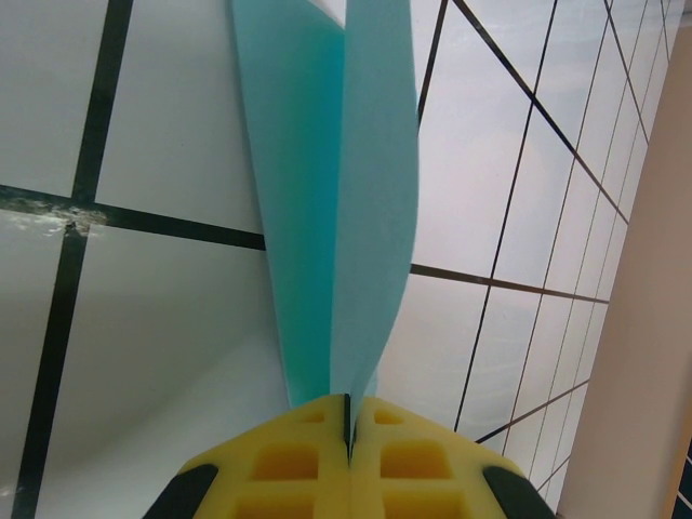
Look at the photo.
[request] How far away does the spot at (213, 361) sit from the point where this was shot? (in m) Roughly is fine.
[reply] Around 0.11 m.
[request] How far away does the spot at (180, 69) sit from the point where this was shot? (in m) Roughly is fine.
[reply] Around 0.09 m.
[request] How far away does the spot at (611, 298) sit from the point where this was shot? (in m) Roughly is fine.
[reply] Around 0.57 m.
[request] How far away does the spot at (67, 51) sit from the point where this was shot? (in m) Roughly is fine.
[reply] Around 0.07 m.
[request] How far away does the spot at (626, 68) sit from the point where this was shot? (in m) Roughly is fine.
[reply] Around 0.37 m.
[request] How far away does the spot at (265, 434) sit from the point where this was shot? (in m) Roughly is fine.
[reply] Around 0.07 m.
